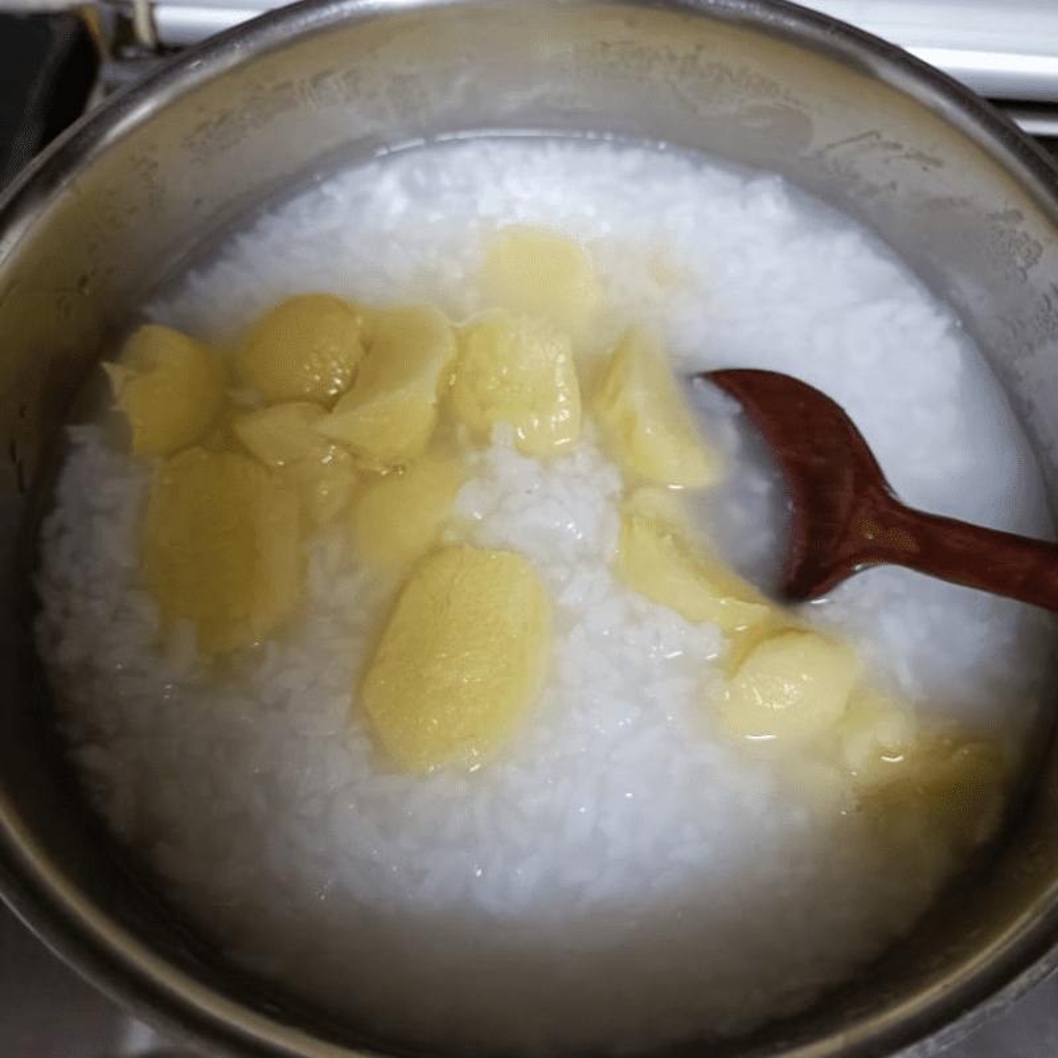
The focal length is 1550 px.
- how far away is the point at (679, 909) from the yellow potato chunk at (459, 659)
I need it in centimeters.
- about 6.2 cm
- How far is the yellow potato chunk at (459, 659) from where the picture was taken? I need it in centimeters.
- about 29.0 cm
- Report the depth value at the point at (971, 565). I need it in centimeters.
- about 29.3 cm
